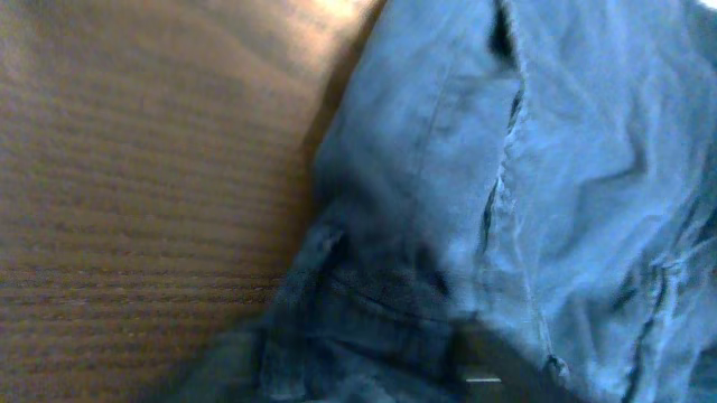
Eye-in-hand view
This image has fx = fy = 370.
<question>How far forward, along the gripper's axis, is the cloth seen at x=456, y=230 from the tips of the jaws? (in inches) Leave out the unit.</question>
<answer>1.8</answer>
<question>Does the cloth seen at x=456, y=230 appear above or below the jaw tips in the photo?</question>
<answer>above</answer>
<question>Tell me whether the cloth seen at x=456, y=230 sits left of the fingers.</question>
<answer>no</answer>
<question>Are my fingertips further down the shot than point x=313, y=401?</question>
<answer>no</answer>
